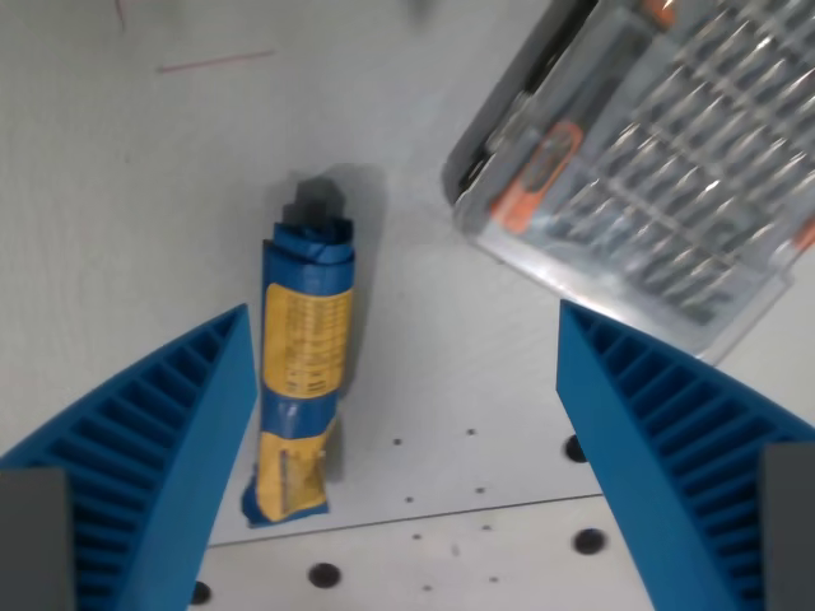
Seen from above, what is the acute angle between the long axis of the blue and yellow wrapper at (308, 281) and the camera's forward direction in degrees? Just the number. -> 10
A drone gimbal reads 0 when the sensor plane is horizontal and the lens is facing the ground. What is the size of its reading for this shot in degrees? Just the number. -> 27
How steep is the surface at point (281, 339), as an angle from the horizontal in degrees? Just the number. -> 35
